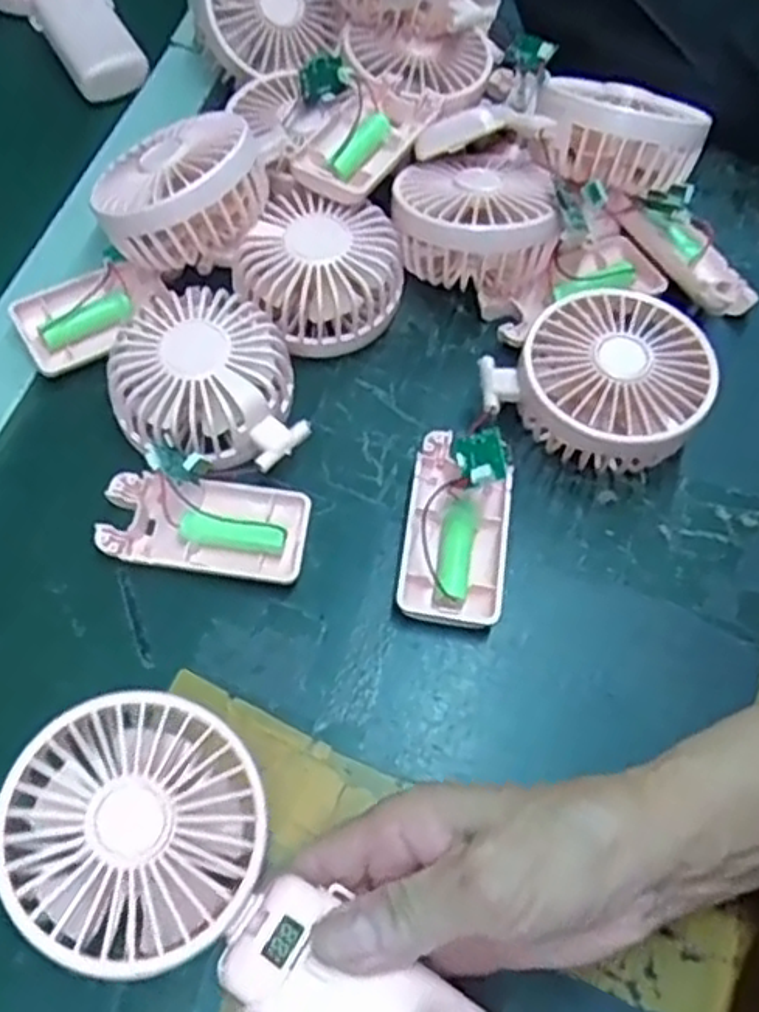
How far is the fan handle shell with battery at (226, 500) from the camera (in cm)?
41.1
